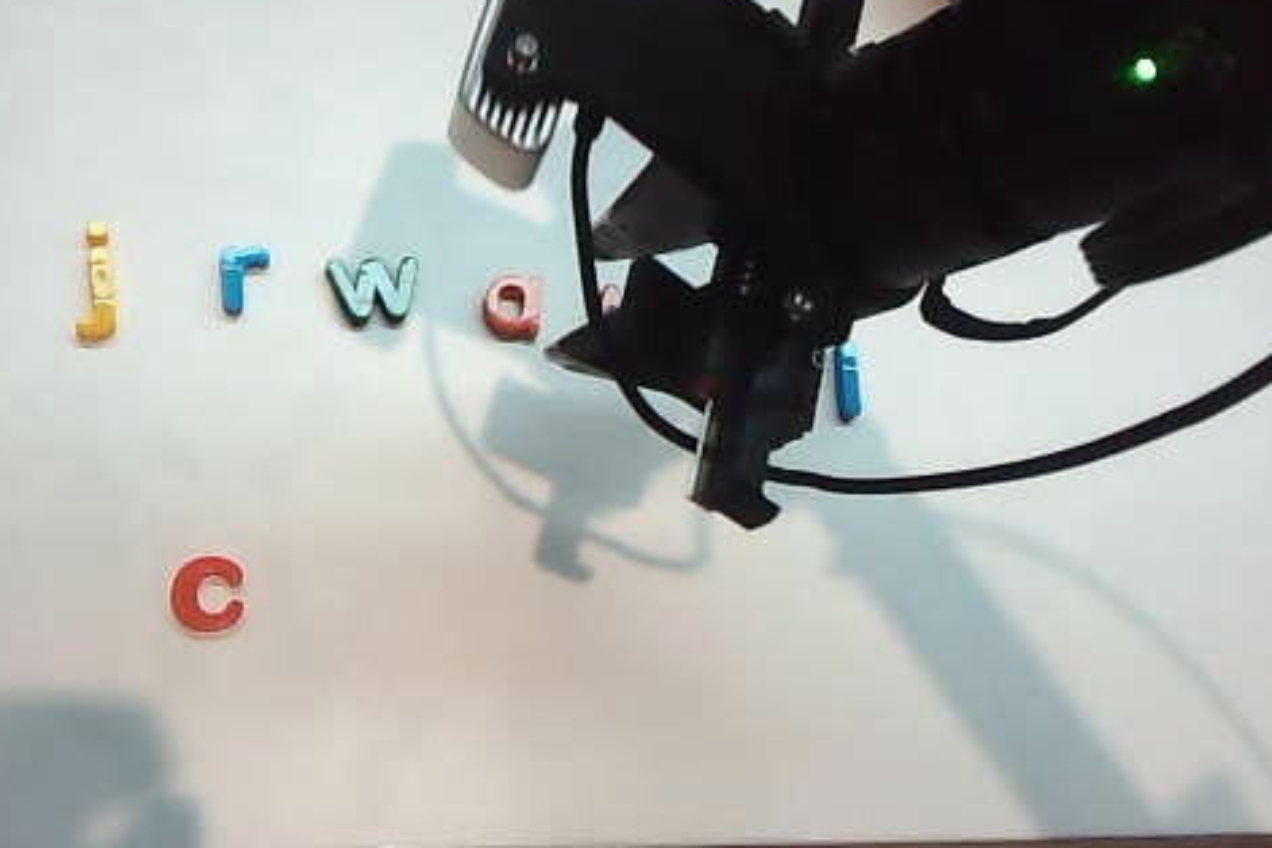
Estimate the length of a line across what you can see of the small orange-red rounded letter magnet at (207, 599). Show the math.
Physical size ≈ 2.4 cm
Edges: (207, 557), (207, 633)
Apparent size = 633 − 557 = 76 px
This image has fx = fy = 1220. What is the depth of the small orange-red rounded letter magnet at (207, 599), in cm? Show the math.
Distance from the camera = focal length × physical size ÷ apparent size = 1220 × 2.4 ÷ 76 = 38.5 cm
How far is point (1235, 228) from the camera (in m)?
0.242
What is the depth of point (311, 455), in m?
0.421
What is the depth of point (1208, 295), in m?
0.546
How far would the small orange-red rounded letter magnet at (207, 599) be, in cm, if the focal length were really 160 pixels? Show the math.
Distance from the camera = focal length × physical size ÷ apparent size = 160 × 2.4 ÷ 76 = 5.1 cm
